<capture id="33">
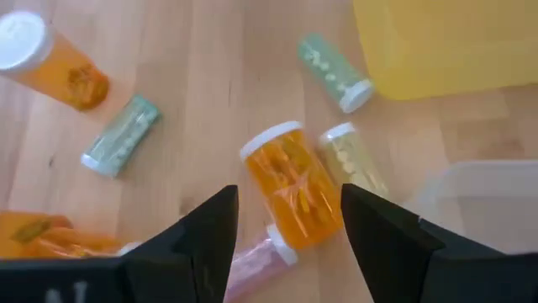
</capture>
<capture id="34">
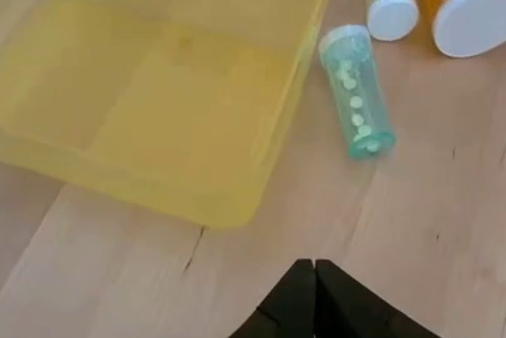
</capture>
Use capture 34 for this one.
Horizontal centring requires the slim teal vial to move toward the left.
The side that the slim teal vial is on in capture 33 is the right.
